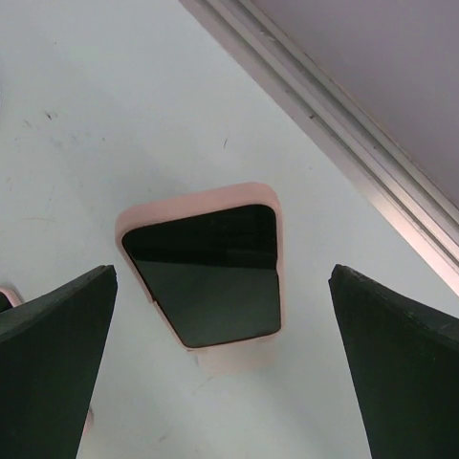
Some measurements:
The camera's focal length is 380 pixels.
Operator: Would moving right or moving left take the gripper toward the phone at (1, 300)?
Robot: left
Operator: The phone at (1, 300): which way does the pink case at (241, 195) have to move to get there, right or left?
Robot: left
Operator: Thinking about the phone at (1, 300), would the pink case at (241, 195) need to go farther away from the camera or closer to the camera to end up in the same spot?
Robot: farther
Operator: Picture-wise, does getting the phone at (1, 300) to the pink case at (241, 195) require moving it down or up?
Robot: up
